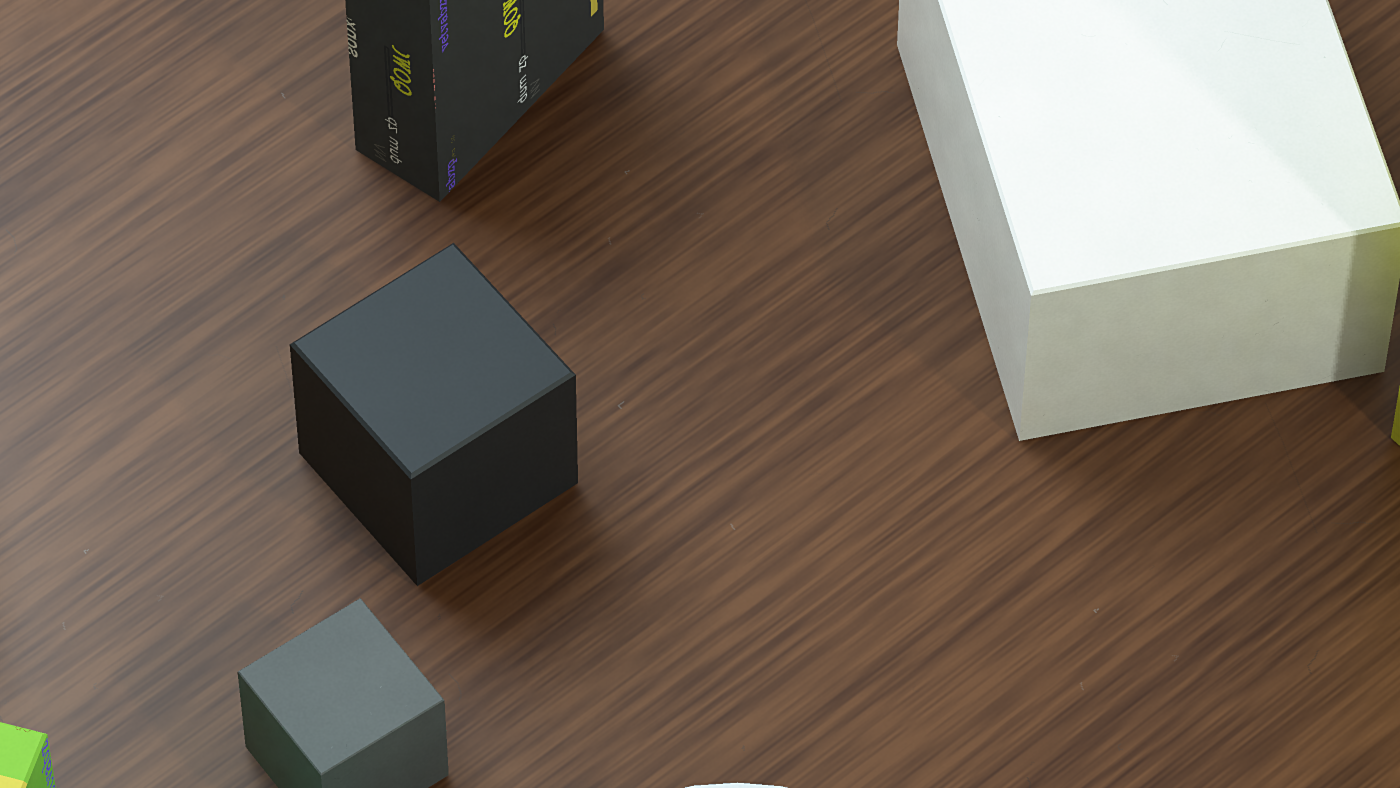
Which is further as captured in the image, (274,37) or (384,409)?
(274,37)

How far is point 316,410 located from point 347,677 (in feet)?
0.249

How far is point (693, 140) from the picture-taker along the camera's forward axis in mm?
1567

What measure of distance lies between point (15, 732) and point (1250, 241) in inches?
12.21

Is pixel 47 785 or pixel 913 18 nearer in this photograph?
pixel 47 785

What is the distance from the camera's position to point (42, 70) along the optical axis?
1.578 metres

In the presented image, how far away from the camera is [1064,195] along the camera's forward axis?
1.481 m

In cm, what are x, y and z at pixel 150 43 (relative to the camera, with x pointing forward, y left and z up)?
(158.3, 13.7, 8.7)

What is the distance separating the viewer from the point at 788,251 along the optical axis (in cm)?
154.8

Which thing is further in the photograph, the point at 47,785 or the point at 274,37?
the point at 274,37

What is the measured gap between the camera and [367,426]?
1462 millimetres

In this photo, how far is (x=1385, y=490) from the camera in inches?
59.44

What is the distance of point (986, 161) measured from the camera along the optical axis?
4.891 ft

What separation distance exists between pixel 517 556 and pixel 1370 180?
8.60 inches

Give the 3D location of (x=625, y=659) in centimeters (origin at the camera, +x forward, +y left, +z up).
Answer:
(148.3, 1.7, -6.2)

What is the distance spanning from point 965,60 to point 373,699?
0.695ft

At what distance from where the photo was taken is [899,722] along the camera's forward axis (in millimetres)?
1473

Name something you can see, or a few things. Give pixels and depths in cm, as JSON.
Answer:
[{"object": "block", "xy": [435, 413], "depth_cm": 146.4}]
